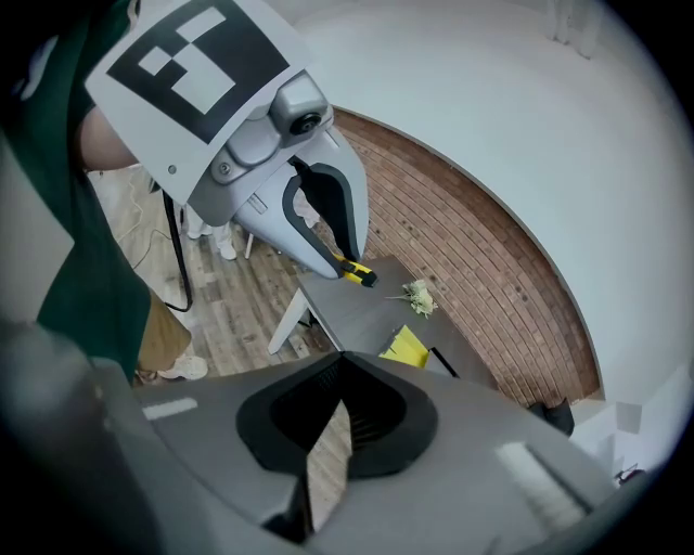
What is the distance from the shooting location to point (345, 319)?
54.1cm

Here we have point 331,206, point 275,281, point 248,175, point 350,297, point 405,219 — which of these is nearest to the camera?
point 248,175

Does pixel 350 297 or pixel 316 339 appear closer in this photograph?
pixel 350 297

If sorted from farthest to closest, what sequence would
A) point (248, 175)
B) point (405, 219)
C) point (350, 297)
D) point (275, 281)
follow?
1. point (275, 281)
2. point (405, 219)
3. point (350, 297)
4. point (248, 175)

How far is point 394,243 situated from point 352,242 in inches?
42.86

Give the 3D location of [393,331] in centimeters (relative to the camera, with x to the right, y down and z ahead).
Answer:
(18.9, 23.0, 62.4)

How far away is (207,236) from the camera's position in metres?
1.257

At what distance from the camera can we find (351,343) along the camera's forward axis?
487mm

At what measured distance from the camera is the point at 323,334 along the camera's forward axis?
1313mm

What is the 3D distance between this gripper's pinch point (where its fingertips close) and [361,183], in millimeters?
127

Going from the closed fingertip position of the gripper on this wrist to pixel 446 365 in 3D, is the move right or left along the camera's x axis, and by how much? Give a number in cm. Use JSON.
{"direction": "right", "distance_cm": 39.7}

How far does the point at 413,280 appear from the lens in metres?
1.064

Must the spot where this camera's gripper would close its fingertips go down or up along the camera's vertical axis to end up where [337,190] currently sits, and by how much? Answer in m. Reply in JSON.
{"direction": "up", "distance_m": 0.119}

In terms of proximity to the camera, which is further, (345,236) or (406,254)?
(406,254)

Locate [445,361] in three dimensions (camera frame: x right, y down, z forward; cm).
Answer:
(38.5, 34.2, 53.7)

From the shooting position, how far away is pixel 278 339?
0.859m

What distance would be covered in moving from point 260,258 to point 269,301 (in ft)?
1.566

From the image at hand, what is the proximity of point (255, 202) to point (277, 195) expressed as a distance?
0.014 meters

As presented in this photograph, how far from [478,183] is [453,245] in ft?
1.282

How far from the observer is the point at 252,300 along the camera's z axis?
1164mm

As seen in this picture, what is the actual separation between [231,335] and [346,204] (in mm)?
1202

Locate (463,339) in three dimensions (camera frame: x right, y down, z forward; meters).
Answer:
(0.770, 0.434, 0.899)

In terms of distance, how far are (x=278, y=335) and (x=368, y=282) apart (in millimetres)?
872

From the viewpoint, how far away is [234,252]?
1.290 m

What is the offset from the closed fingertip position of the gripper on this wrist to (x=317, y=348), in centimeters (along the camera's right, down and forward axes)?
(-21.9, 53.4, 110.5)

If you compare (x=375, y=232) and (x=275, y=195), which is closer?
(x=275, y=195)

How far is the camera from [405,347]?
1.933ft
